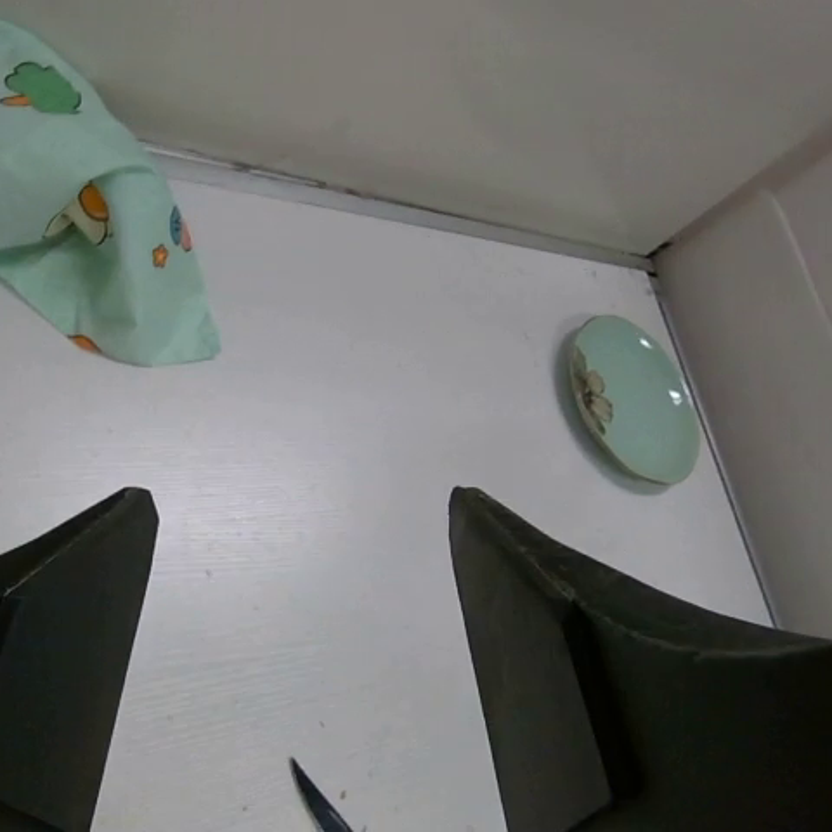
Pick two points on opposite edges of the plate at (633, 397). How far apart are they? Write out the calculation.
Actual size ~ 20.0 cm
Edge pixels: (593, 320), (674, 482)
Size in pixels = sqrt((674 - 593)**2 + (482 - 320)**2) = 181 px
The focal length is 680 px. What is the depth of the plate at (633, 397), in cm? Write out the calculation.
Distance from the camera = focal length * actual size / size in pixels = 680 * 20.0 / 181 = 75.1 cm
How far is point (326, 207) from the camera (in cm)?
64.6
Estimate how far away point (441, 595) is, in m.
0.547
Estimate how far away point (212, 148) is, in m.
0.596
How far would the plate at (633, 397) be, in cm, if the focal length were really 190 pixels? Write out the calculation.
Distance from the camera = focal length * actual size / size in pixels = 190 * 20.0 / 181 = 21.0 cm
